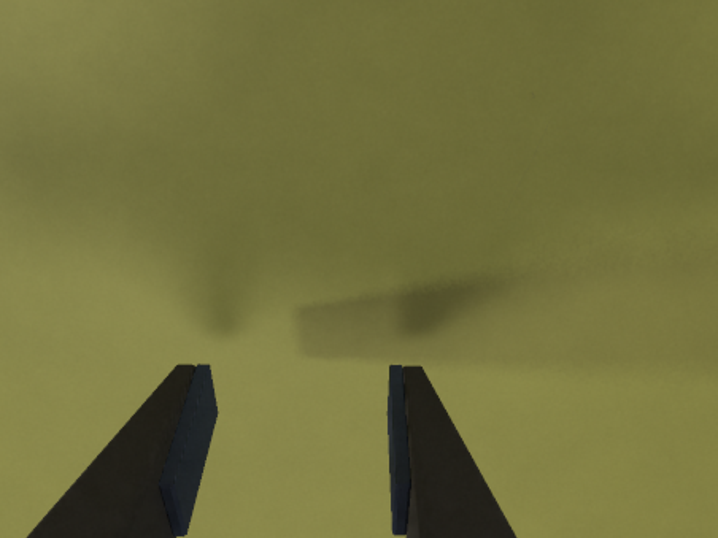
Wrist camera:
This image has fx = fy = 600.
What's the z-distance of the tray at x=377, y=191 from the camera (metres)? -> 0.099 m, roughly.
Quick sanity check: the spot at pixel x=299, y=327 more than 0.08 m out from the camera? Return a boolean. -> True
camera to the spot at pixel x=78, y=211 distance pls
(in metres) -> Roughly 0.102 m from the viewpoint.
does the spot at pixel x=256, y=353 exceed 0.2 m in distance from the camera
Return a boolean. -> False
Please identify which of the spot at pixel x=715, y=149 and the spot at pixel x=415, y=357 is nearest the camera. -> It looks like the spot at pixel x=715, y=149 is nearer.
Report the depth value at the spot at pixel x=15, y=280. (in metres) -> I'd estimate 0.112 m.
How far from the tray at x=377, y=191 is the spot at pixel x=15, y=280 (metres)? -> Looks like 0.069 m.
